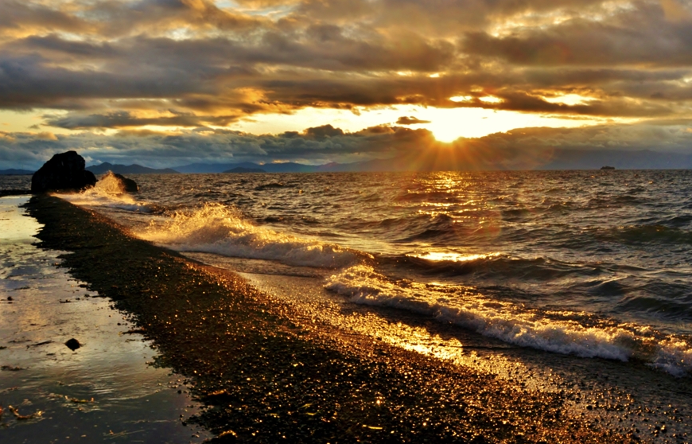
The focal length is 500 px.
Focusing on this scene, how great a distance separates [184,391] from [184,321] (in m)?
3.45

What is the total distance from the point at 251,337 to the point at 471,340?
445cm

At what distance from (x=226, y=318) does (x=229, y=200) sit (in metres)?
48.1

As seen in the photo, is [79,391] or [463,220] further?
[463,220]

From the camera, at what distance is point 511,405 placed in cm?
714

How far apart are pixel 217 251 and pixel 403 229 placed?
12031 millimetres

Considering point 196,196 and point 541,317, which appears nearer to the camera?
point 541,317

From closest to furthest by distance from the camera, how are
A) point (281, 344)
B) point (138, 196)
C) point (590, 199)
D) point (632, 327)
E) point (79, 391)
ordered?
point (79, 391), point (281, 344), point (632, 327), point (590, 199), point (138, 196)

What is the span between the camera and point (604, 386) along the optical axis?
26.9ft

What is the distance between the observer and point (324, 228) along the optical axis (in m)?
30.5

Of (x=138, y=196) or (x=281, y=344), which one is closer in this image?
(x=281, y=344)

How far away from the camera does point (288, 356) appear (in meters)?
8.37

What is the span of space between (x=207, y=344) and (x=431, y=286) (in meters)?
8.18

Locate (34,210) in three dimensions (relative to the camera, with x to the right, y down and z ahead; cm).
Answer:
(-2356, -87, 3685)

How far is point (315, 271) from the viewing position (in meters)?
17.4

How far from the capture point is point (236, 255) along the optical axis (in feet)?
69.1

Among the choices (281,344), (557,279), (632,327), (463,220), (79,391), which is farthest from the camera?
(463,220)

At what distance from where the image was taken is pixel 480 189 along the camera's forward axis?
243 feet

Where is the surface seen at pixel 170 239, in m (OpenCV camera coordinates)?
(-8.55, 0.87, 23.96)

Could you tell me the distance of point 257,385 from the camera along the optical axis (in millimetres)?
7194

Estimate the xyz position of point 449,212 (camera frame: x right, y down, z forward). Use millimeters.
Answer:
(7642, -683, 37140)

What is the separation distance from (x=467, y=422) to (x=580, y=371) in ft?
11.1

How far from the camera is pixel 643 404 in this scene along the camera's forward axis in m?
7.53
